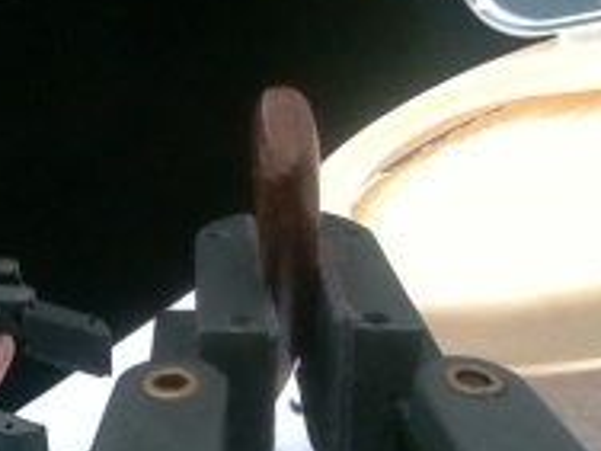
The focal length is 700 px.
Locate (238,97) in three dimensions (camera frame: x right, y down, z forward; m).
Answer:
(-0.126, -0.251, 1.366)

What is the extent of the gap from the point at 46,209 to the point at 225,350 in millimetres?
1203

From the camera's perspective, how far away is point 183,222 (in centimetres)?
134.9

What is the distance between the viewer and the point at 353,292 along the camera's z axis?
85mm

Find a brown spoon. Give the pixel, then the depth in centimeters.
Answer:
(286, 193), 8.8 centimeters

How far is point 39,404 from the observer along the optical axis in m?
0.534

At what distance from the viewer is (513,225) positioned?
253mm

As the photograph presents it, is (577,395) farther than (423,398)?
Yes

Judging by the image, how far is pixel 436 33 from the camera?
1.598m

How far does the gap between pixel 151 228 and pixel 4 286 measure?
1046mm

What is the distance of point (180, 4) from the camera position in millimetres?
1265

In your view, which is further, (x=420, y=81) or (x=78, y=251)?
(x=420, y=81)

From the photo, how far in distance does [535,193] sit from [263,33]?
117.4 cm

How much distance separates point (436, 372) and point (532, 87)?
0.805 ft

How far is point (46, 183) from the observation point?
118.8 cm

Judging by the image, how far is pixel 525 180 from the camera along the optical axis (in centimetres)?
27.5

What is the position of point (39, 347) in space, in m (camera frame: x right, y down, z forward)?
(-0.108, 0.051, 0.277)

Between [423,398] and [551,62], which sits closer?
[423,398]
